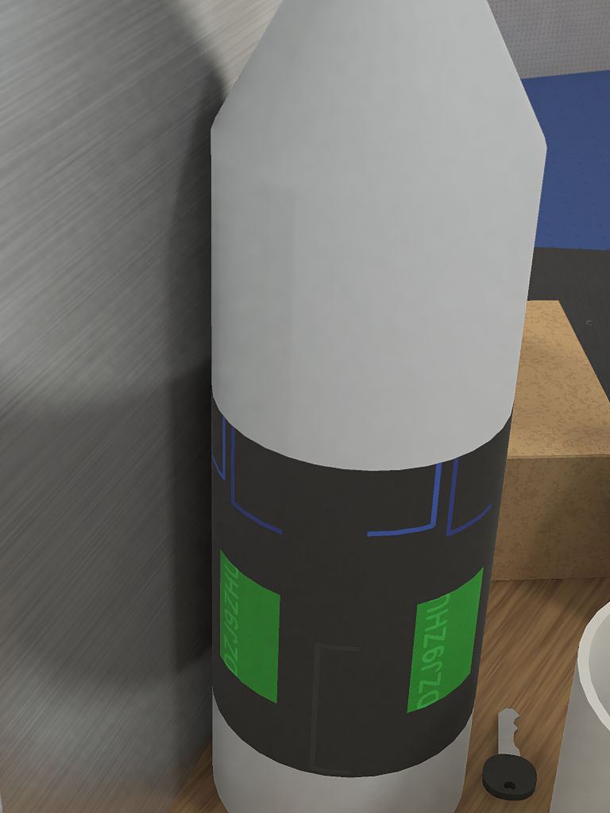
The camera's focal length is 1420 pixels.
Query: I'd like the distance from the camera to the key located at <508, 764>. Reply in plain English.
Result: It's about 495 mm away.
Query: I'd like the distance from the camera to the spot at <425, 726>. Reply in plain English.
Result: It's about 436 mm away.
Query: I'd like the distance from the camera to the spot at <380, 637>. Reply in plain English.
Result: It's about 409 mm away.
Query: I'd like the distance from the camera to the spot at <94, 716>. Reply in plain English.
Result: It's about 397 mm away.
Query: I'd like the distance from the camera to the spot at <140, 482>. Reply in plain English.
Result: It's about 391 mm away.
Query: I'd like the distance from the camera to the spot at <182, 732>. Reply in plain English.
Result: It's about 472 mm away.
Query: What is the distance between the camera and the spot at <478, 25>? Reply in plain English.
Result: It's roughly 344 mm from the lens.
